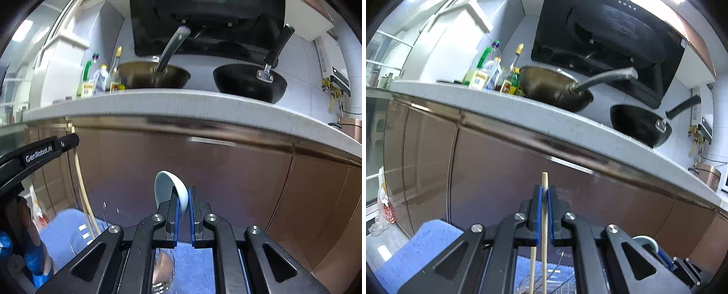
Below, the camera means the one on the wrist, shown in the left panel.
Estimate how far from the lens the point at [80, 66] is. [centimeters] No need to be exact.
About 43 centimeters.
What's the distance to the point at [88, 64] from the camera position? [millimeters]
About 413 millimeters.
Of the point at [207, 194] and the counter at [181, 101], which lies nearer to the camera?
The counter at [181, 101].
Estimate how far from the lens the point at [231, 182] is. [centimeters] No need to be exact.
About 25 centimeters.
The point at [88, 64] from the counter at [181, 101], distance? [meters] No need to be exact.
About 0.57 meters.
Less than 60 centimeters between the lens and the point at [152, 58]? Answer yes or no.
No.
